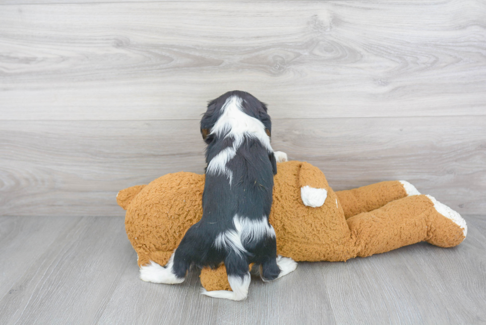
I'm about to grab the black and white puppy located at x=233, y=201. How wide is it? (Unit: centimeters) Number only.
10.4

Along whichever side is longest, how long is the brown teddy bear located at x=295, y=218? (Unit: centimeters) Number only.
56.7

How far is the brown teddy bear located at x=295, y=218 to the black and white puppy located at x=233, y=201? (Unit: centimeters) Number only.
12.5

